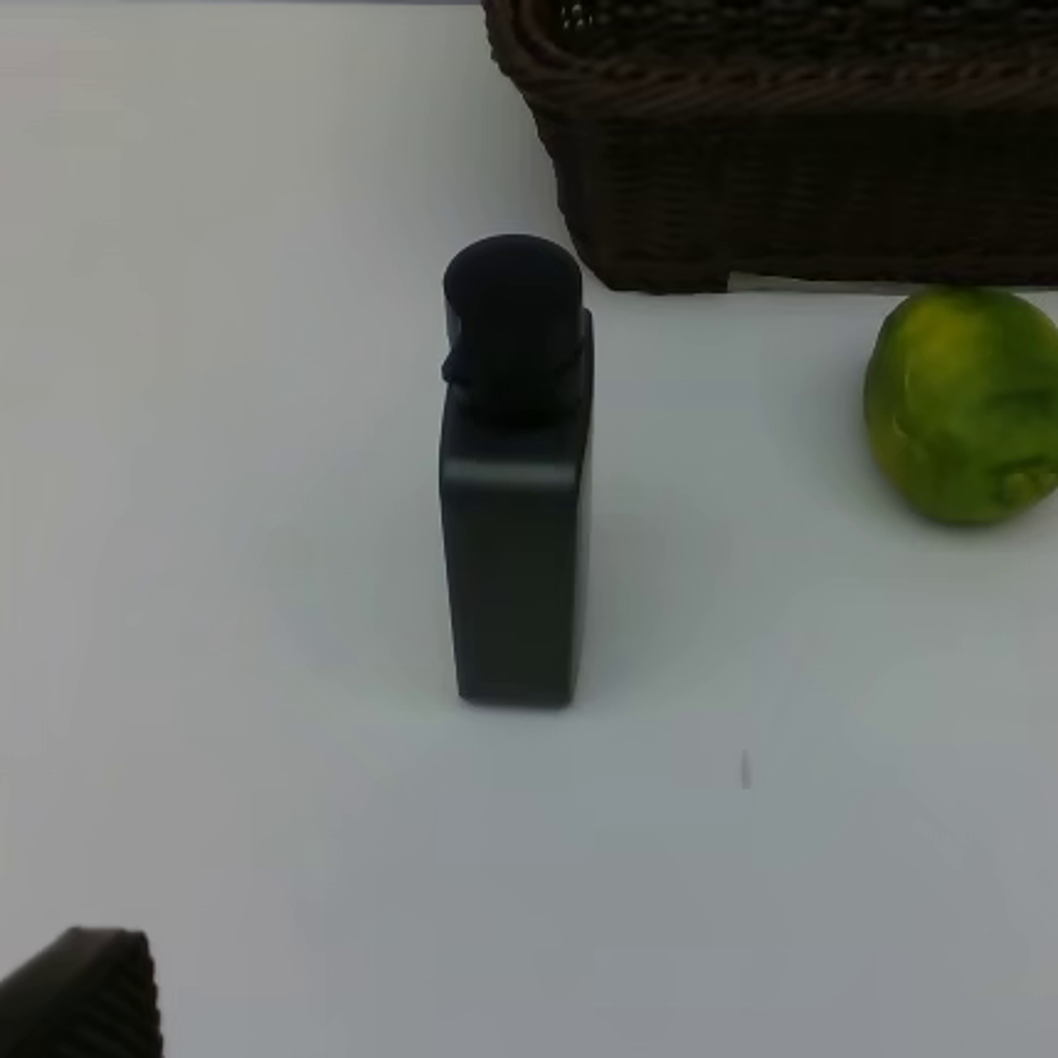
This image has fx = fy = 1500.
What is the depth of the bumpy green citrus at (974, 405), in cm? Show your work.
Physical span ≈ 7.2 cm
Edge pixels: (974, 289), (974, 521)
Apparent span = 521 - 289 = 232 px
Distance from the camera = focal length * physical span / apparent span = 1500 * 7.2 / 232 = 46.6 cm
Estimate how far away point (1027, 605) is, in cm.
46.5
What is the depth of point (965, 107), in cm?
45.3
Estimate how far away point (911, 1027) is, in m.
0.380
